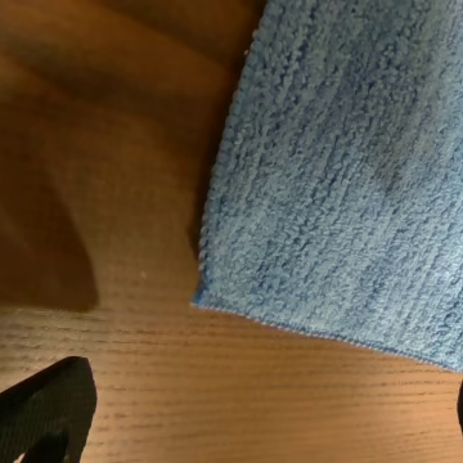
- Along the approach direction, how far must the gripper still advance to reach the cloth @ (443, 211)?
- Still 0.070 m.
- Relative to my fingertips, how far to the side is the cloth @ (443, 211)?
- Probably 0.062 m to the right.
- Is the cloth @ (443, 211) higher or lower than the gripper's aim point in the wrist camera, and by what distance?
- It's 0.012 m up.
